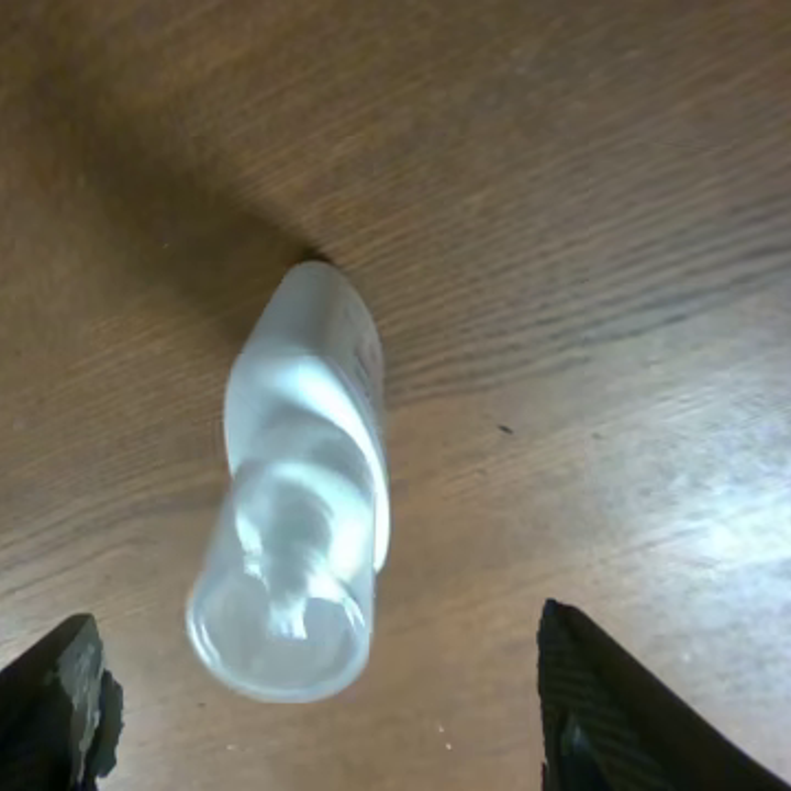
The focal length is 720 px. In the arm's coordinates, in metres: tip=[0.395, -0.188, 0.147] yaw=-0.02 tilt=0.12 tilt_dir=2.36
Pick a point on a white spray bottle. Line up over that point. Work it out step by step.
White spray bottle: pixel (299, 484)
Spot straight below the gripper: (303, 567)
Offset right in the image ≈ -0.002 m
Offset up in the image ≈ 0.005 m
Image right, in the arm's axes = (cos(yaw), sin(yaw)) = (cos(-0.02), sin(-0.02)) = (1.000, -0.020)
Image up, in the arm's axes = (-sin(yaw), cos(yaw)) = (0.020, 1.000)
Move = offset right · image right + offset up · image up = -0.002 · (1.000, -0.020) + 0.005 · (0.020, 1.000) = (-0.002, 0.005) m
New position = tip + move = (0.395, -0.188) + (-0.002, 0.005) = (0.393, -0.183) m
Distance to move = √((-0.002)² + 0.005²) = 0.005 m
Lined up already (within 0.02 m)? 0.005 < 0.02, so yes
